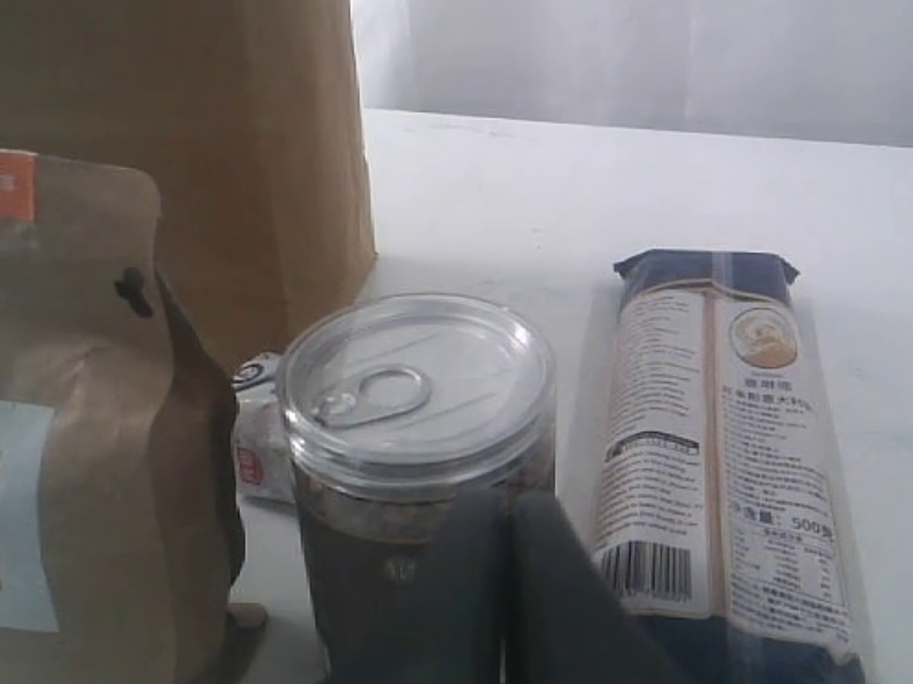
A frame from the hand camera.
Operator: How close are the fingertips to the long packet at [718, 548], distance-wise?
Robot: about 22 cm
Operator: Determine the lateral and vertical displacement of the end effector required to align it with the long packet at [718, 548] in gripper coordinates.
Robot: right: 8 cm, down: 12 cm
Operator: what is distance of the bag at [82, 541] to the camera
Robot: about 25 cm
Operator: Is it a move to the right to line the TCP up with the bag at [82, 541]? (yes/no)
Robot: no
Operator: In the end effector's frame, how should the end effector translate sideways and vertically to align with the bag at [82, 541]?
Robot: left: 11 cm, down: 7 cm
